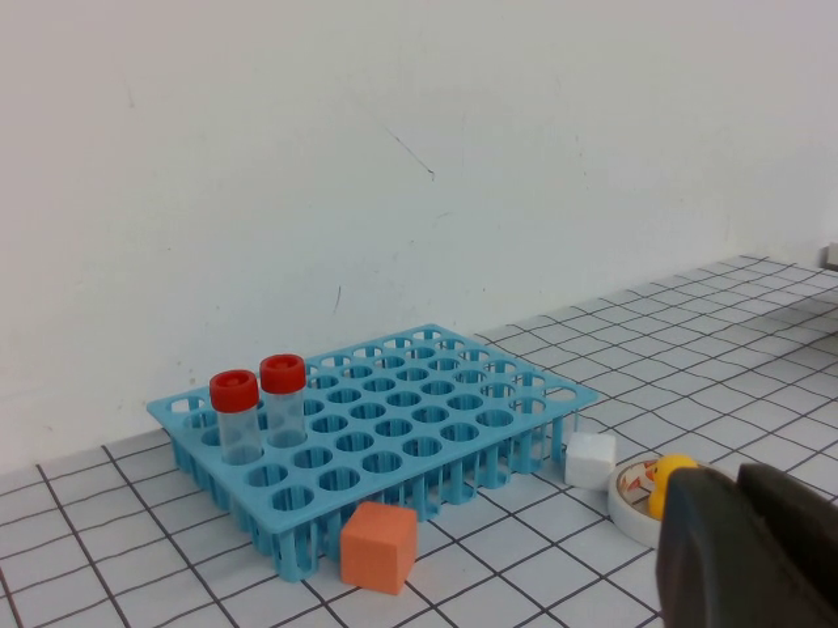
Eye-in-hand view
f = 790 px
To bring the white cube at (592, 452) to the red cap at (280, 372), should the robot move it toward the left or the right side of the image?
Left.
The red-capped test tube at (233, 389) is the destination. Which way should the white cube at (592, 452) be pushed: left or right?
Left.
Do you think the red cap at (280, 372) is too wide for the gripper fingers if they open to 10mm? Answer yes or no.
Yes.
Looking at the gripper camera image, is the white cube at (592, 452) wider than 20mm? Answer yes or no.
Yes.
